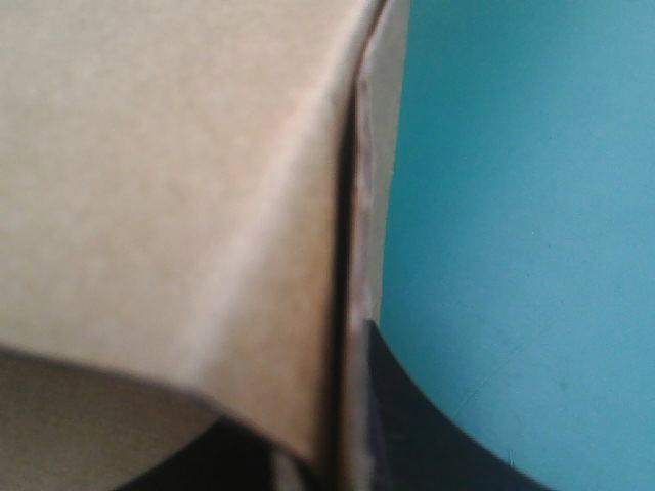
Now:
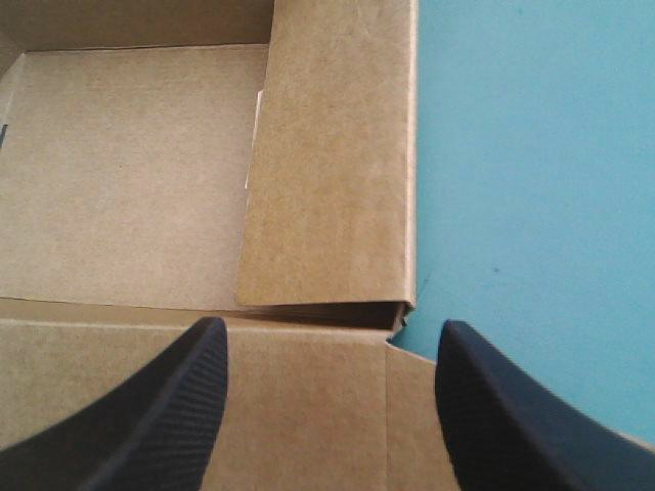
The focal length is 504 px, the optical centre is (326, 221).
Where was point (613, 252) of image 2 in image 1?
out of view
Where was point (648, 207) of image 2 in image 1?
out of view
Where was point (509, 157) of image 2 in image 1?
out of view
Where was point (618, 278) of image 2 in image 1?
out of view
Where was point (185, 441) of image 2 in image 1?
on the gripper
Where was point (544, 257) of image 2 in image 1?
out of view
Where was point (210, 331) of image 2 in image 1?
on the gripper
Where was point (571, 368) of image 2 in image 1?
out of view
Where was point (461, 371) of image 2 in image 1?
on the gripper
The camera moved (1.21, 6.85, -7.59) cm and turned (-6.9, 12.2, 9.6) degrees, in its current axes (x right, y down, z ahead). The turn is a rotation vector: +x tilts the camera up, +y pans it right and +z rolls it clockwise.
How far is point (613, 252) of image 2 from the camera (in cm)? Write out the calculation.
Same point in image 1: out of view, so can't triangulate
Depth: about 27.0 cm
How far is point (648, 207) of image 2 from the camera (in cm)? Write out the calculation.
Same point in image 1: out of view, so can't triangulate
Depth: about 27.5 cm
